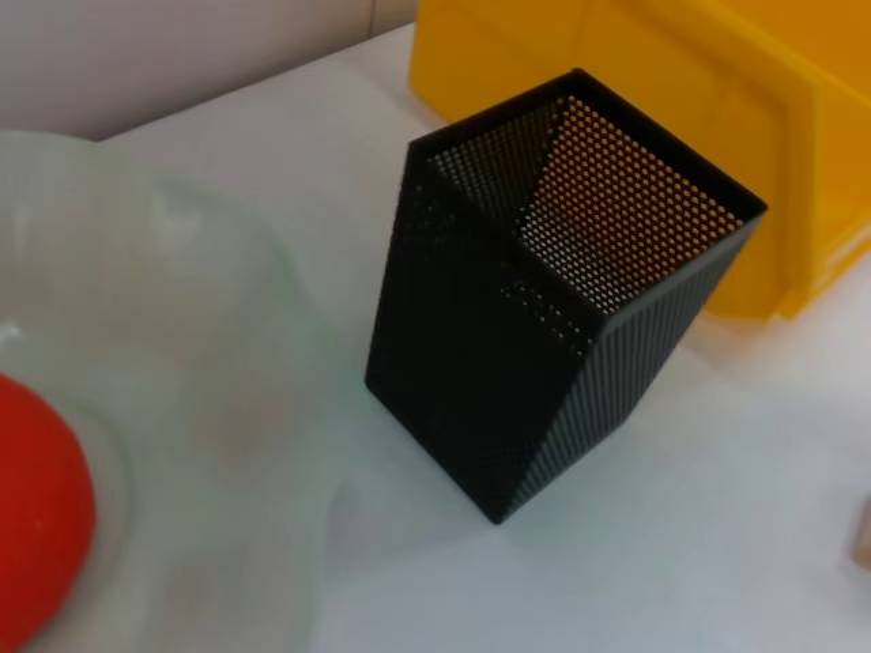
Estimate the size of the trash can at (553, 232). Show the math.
Real size ≈ 12.6 cm
Opposite edges: (411, 430), (640, 112)
Size in the image = √((640 − 411)² + (430 − 112)²) = 392 px
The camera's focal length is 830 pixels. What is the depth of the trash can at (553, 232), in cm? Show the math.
Depth = focal length × real size / size in the image = 830 × 12.6 / 392 = 26.7 cm
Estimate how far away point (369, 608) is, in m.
0.251
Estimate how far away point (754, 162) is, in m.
0.283
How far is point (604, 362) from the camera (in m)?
0.219
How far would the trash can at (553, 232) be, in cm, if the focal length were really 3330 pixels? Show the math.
Depth = focal length × real size / size in the image = 3330 × 12.6 / 392 = 107.0 cm
